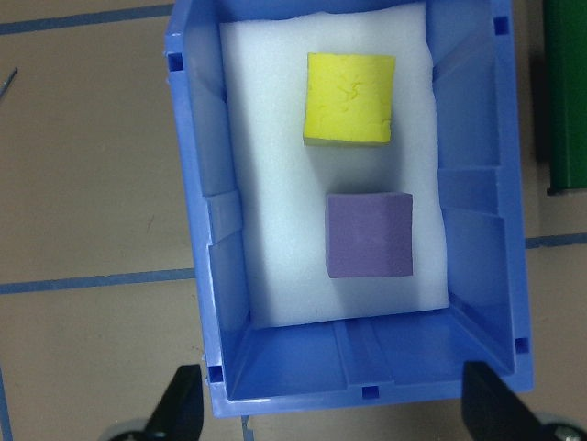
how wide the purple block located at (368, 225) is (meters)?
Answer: The breadth of the purple block located at (368, 225) is about 0.060 meters.
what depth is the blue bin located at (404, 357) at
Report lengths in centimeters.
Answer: Along the camera's viewing axis, the blue bin located at (404, 357) is 30.3 centimeters out.
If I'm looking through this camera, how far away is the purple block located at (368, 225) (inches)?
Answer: Along the camera's viewing axis, the purple block located at (368, 225) is 11.9 inches out.
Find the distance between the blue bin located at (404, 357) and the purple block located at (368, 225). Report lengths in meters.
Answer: Between the blue bin located at (404, 357) and the purple block located at (368, 225), the distance is 0.098 meters.
